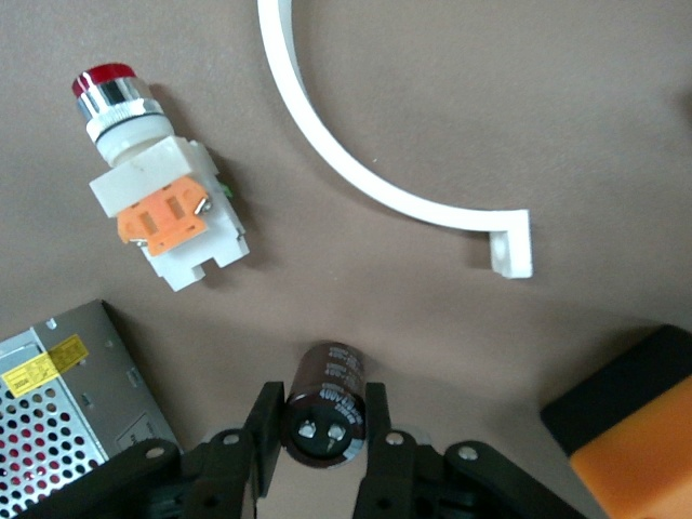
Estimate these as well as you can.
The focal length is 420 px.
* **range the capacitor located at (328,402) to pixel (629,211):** 14.3 centimeters
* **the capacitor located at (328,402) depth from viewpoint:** 14.2 centimeters
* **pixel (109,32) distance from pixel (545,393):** 23.8 centimeters
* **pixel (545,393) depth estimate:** 18.6 centimeters
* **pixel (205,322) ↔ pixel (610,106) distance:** 18.9 centimeters
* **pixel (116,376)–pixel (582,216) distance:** 20.6 centimeters
